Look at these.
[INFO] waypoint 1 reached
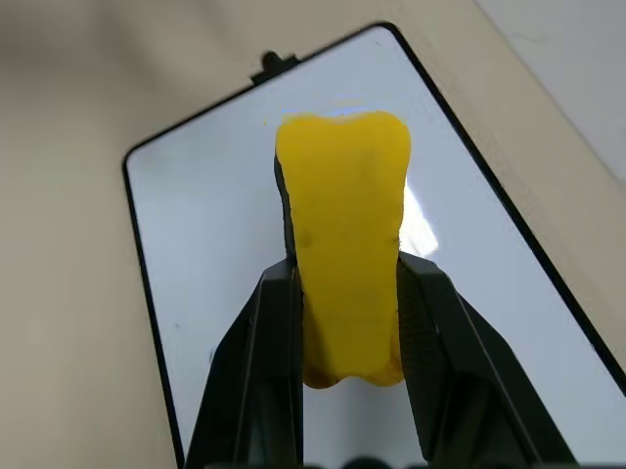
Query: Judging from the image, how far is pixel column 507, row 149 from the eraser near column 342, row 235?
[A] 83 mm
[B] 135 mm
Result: B
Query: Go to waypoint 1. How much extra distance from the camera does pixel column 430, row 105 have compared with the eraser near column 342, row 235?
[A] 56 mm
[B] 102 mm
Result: B
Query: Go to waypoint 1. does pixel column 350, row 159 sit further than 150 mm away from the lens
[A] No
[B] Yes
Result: A
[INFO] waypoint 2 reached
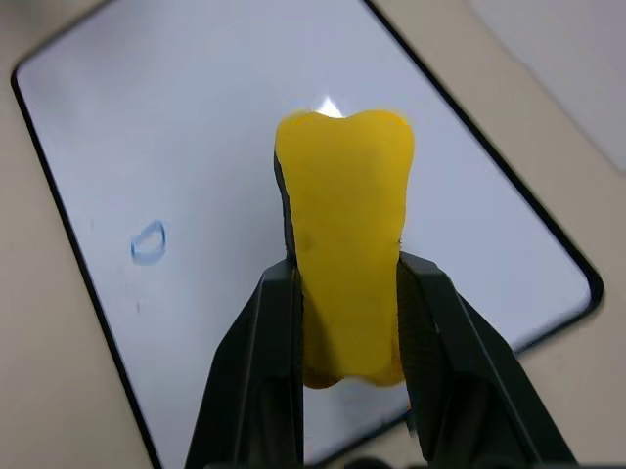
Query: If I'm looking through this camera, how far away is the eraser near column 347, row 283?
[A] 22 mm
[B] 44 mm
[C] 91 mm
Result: C
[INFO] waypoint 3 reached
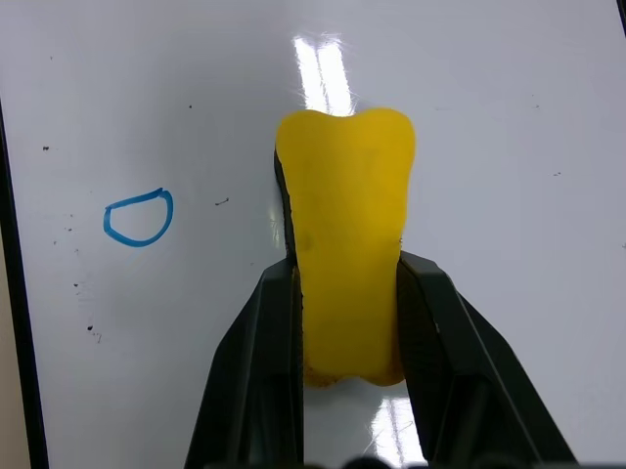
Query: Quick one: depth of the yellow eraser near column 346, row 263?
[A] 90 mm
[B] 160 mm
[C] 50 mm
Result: A
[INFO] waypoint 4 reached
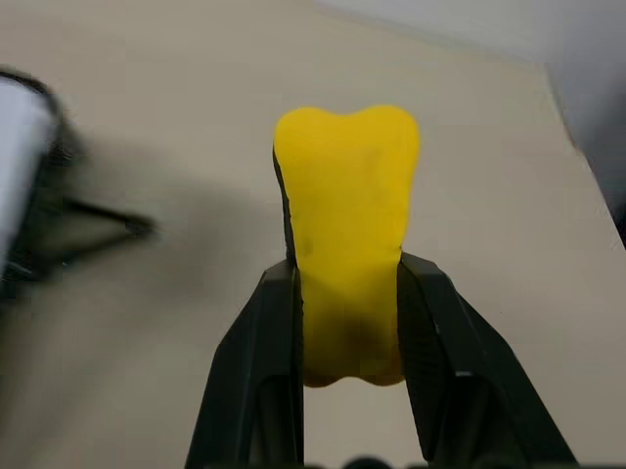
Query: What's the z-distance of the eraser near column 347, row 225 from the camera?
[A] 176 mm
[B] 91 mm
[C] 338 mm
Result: B
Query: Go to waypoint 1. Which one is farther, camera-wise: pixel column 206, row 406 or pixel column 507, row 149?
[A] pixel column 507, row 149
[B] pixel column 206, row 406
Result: A
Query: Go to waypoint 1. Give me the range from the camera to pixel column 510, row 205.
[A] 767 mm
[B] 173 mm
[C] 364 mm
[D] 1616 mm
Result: B
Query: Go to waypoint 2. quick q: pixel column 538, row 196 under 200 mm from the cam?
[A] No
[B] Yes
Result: B
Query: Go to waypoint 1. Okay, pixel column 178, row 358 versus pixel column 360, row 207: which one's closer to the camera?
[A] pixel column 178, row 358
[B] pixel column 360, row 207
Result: B
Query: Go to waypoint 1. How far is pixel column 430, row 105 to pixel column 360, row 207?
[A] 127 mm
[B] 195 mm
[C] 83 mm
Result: A
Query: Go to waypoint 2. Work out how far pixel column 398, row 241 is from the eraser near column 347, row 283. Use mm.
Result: 16 mm.
